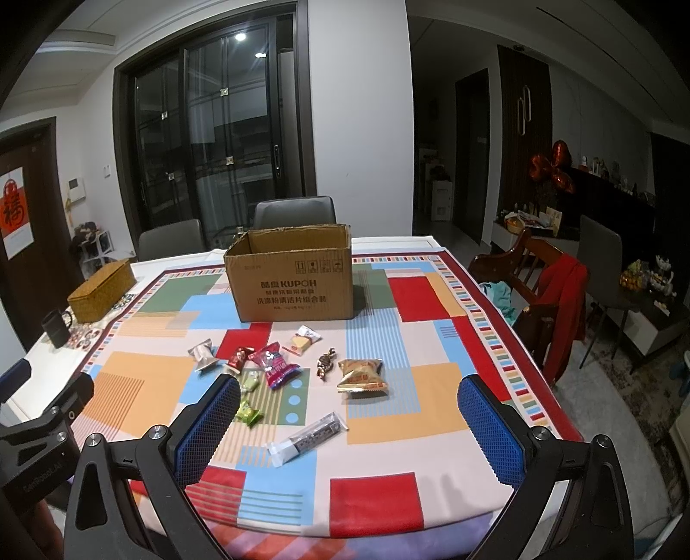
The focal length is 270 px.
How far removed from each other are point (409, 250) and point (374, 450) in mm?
645

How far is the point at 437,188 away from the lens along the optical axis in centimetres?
333.6

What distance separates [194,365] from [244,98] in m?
1.660

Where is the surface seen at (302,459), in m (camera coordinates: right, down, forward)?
(-0.056, 0.196, 0.273)

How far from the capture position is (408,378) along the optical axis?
1.255 ft

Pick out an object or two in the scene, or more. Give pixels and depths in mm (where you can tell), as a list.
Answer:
- long clear-wrapped bar (308, 437)
- red garment (561, 297): 562 mm

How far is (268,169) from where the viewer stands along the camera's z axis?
1.523 metres

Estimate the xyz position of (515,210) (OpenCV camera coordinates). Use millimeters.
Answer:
(1659, -861, 2178)

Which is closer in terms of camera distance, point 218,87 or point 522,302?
point 522,302

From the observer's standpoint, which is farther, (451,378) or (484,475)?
(451,378)

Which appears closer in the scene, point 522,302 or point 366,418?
point 366,418

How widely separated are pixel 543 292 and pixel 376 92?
133.8 centimetres

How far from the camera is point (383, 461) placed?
0.268 m

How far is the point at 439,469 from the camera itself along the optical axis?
0.813 feet

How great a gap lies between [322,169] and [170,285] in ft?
3.624

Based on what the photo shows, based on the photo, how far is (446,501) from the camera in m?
0.209

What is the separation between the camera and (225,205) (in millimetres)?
1637

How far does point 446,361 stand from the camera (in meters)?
0.406
